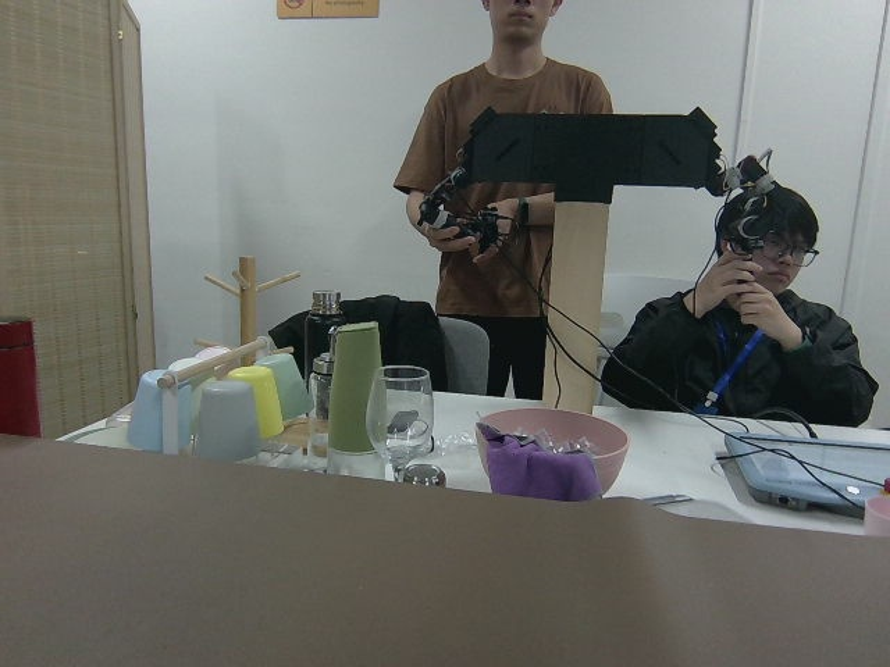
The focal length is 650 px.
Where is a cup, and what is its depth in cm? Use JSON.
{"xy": [257, 375], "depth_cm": 81.1}
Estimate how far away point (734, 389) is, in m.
1.346
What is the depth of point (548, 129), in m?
1.127
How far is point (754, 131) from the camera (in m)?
2.293
